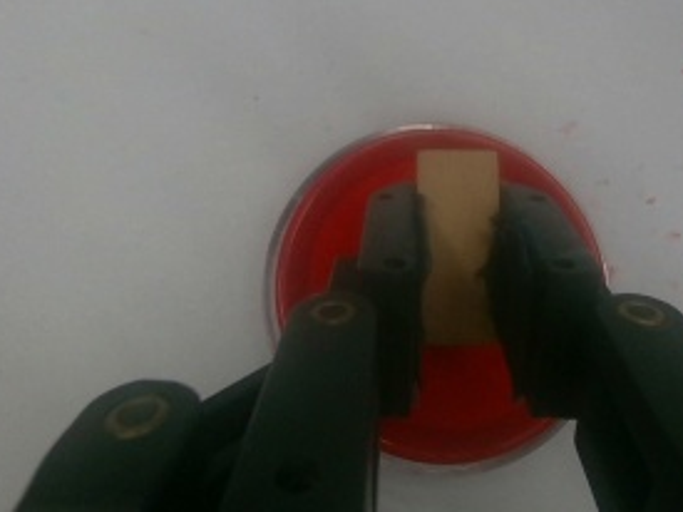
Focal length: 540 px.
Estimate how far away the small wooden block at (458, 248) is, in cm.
9.7
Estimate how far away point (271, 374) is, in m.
0.062
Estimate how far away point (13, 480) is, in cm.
11.4
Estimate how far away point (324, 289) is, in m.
0.120
